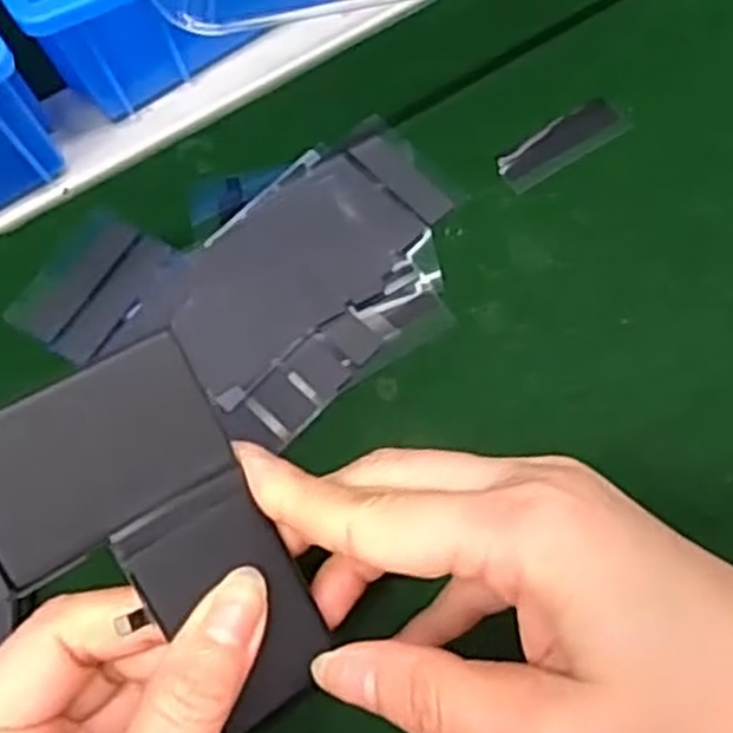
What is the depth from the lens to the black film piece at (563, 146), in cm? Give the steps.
Edges: (501, 179), (619, 110)
Actual size across the line of sight: about 4.9 cm
Size in the image = sqrt((619 - 501)^2 + (179 - 110)^2) = 137 px
Focal length: about 890 px
Depth = focal length * actual size / size in the image = 890 * 4.9 / 137 = 31.8 cm
